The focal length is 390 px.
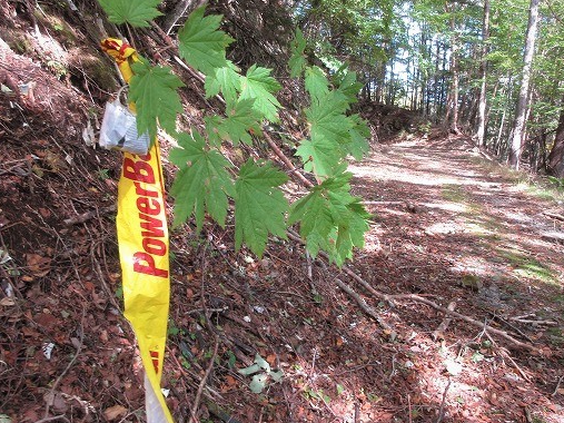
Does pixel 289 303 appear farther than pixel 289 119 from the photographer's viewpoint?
No

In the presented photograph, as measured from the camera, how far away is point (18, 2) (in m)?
3.17

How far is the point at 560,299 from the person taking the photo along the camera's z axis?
454cm

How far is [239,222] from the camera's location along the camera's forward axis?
4.29 feet

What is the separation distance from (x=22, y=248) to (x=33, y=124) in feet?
3.24

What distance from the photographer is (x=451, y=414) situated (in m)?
2.96

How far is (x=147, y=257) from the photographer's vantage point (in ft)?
4.62

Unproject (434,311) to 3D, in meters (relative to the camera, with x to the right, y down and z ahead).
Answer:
(1.66, 1.08, 4.12)

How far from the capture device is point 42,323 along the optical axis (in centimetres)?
194

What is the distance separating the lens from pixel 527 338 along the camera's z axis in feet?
12.6

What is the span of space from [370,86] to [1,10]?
128 feet

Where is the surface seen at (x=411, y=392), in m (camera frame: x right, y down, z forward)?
(1.03, 1.44, 3.08)

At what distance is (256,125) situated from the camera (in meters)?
1.37

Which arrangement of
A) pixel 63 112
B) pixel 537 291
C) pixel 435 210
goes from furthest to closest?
1. pixel 435 210
2. pixel 537 291
3. pixel 63 112

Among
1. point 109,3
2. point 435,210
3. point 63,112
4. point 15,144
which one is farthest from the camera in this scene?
point 435,210

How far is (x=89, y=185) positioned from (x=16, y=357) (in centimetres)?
126

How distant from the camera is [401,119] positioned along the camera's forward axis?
32226 mm

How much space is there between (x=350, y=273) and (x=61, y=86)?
10.4ft

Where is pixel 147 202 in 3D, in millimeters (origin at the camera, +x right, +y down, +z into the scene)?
(-490, -37, 1453)

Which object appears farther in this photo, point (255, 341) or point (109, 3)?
point (255, 341)

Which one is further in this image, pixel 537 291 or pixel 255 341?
pixel 537 291

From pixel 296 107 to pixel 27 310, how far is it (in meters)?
7.70

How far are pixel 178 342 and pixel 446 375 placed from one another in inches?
92.5
